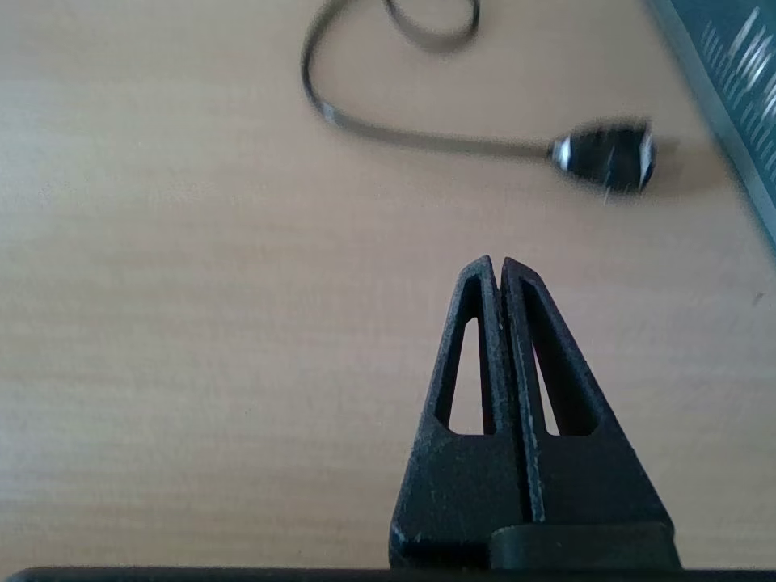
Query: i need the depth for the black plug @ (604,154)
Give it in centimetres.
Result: 23.2 centimetres
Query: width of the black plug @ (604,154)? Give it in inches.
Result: 1.1 inches
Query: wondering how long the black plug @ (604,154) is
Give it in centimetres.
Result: 4.4 centimetres
